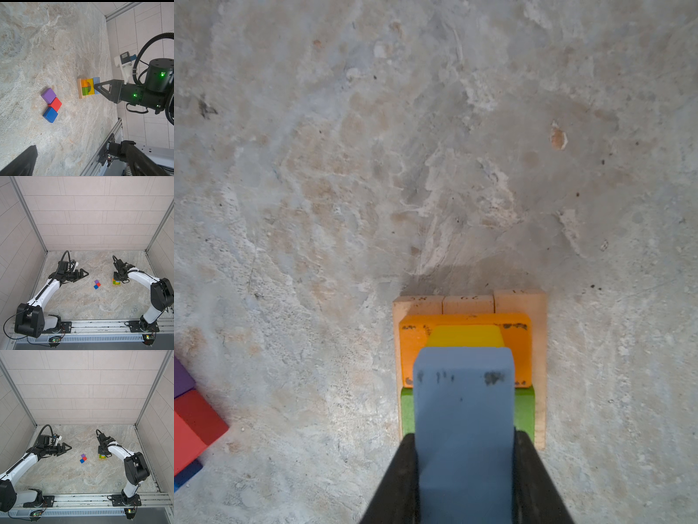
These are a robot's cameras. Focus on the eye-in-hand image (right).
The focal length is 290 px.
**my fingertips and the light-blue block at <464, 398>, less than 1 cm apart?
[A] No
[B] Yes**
[A]

